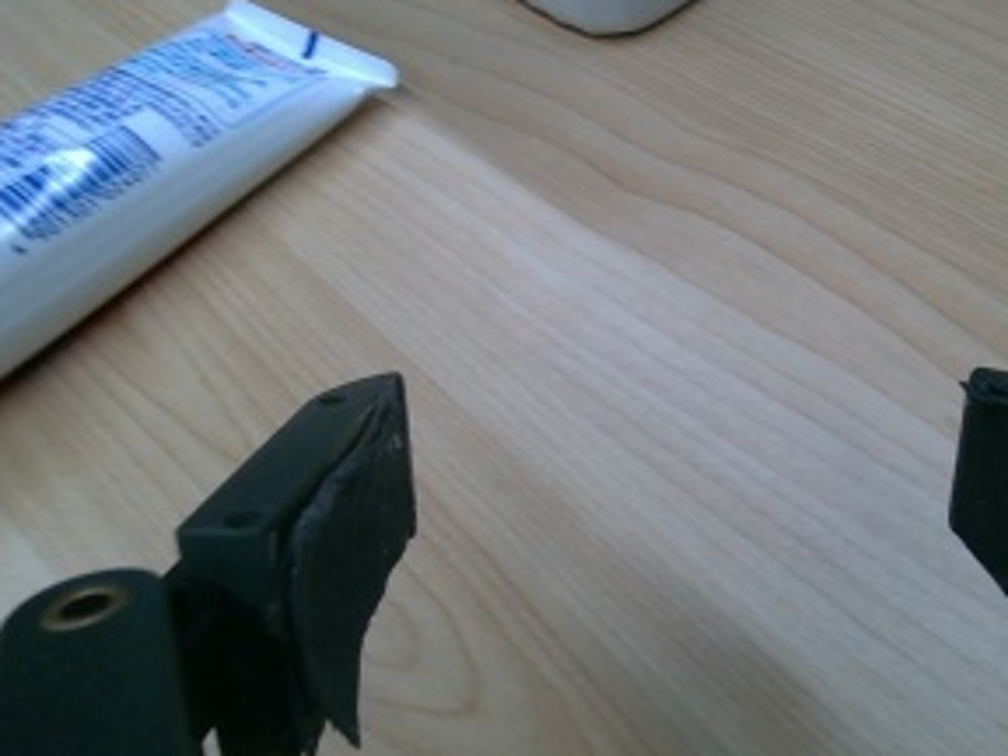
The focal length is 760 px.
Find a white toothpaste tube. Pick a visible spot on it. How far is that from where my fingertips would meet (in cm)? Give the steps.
Where the fingertips would meet: pixel (678, 404), depth ≈ 11.2 cm
White toothpaste tube: pixel (29, 222), depth ≈ 15.1 cm
Ahead = object depth − fingertip depth = 15.1 − 11.2 = 3.9 cm
Right of the fingertips ≈ -12.6 cm
Down from the fingertips ≈ -3.4 cm
Total distance = √(ahead² + right² + down²) = √(3.9² + (-12.6)² + (-3.4)²) = 13.6 cm
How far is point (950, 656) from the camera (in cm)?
13.6
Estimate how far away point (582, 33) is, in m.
0.226
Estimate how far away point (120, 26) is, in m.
0.228
